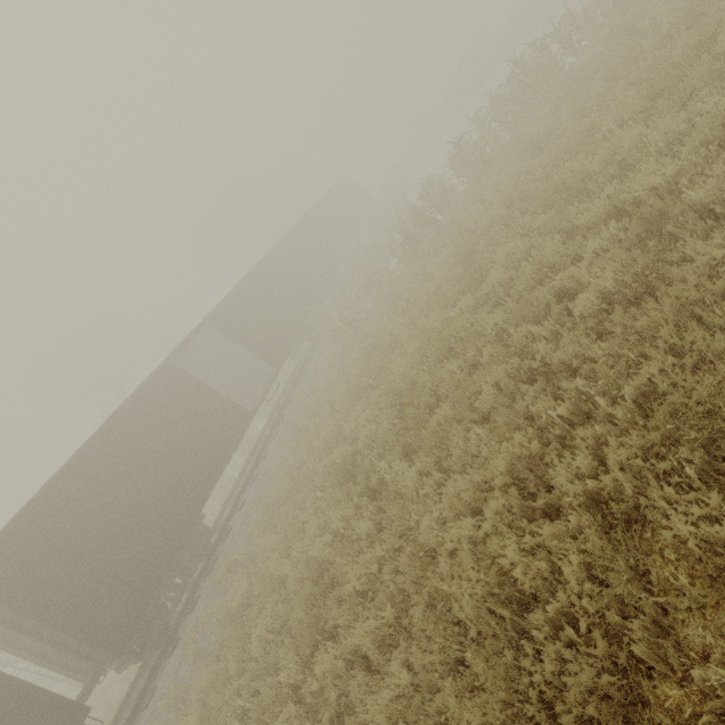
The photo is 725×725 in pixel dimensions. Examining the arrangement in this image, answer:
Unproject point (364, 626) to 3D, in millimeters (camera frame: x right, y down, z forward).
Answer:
(20, 2947, 4794)

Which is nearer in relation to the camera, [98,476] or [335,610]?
[335,610]

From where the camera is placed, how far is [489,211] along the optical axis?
10.6 meters

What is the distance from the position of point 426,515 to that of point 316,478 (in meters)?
4.83

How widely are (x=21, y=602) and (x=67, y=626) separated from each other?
1.05 m

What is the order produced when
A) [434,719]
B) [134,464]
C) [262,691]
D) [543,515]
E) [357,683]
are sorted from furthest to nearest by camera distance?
[134,464] > [262,691] > [357,683] > [543,515] > [434,719]

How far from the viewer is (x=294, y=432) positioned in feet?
48.0

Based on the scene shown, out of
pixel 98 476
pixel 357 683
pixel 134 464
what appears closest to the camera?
pixel 357 683

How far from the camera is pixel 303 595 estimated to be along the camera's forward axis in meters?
6.70

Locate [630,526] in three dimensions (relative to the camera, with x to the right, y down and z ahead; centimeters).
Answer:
(230, 141, 367)

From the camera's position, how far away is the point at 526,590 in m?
3.72

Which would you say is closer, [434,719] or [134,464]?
[434,719]

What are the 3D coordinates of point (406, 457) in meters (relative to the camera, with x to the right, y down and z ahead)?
(0.82, 1.74, 7.85)

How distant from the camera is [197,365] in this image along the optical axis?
65.1 feet

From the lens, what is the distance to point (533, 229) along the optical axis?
844 centimetres

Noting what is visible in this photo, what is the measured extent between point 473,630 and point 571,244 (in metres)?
5.74

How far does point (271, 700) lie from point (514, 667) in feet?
14.1

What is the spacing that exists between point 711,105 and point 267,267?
63.1ft

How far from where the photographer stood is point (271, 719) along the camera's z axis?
6.10m

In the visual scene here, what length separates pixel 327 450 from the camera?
35.6ft

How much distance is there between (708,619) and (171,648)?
1172cm

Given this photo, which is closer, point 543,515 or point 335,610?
point 543,515

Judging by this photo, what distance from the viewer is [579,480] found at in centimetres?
416
